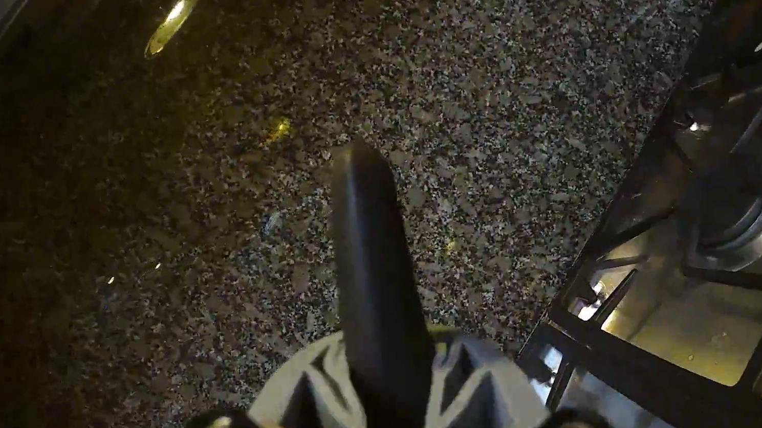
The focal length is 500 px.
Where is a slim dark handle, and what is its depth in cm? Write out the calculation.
Pixel: (389, 342)
Edge pixels: (345, 344), (426, 325)
Size in the image = sqrt((426 - 345)^2 + (344 - 325)^2) = 83 px
Physical size ≈ 1.8 cm
Distance from the camera = focal length * physical size / size in the image = 500 * 1.8 / 83 = 10.8 cm
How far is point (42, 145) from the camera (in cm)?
46.7
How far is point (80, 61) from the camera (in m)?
0.476
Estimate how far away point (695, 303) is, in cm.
32.0
